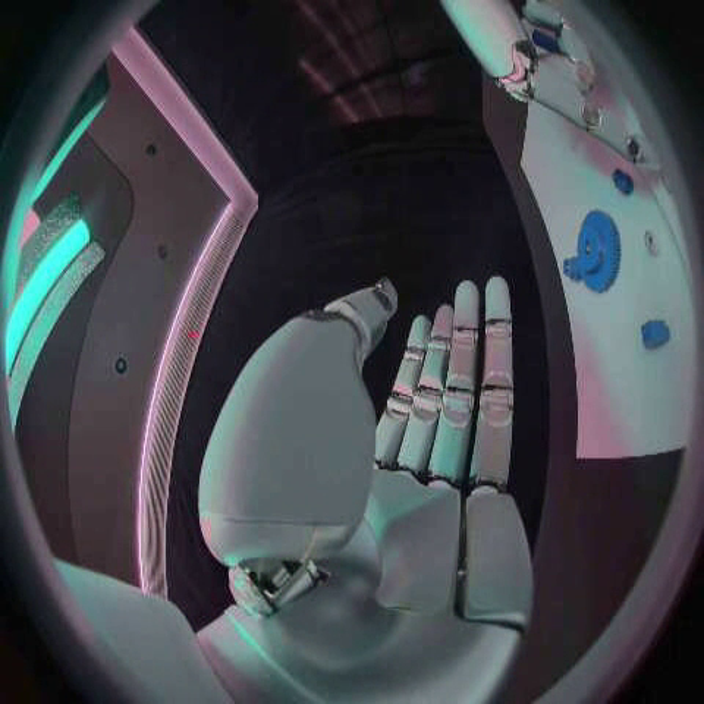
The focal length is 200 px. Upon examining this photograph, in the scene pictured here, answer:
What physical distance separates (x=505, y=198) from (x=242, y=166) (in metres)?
1.886

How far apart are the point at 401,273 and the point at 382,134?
2.708 ft

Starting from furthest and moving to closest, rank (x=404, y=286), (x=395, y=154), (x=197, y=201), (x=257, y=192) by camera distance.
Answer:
(x=257, y=192), (x=197, y=201), (x=395, y=154), (x=404, y=286)

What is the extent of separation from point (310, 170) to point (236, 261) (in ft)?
2.442

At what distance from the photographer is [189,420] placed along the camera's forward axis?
0.978 metres

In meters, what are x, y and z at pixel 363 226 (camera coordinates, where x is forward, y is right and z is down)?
(0.785, 0.030, -0.430)

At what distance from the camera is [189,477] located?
2.659 ft

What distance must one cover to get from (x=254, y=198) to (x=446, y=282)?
5.609 ft

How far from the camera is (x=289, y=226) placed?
1.037 m

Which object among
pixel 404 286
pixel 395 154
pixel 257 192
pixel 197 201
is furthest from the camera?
pixel 257 192

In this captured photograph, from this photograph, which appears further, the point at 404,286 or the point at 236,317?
the point at 236,317

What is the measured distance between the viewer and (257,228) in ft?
4.081

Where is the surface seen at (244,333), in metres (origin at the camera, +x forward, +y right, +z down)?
(0.933, -0.582, -0.076)

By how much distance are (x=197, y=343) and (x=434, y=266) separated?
151.4 centimetres

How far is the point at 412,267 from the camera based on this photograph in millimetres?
633

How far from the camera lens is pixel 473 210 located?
22.84 inches

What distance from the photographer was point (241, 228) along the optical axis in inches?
53.32

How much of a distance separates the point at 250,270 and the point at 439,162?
115.6 cm

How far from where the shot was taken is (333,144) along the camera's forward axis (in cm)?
99.8

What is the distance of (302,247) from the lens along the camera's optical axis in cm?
92.0

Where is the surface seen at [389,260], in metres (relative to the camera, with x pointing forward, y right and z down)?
(0.682, 0.121, -0.266)

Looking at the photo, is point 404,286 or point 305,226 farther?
point 305,226
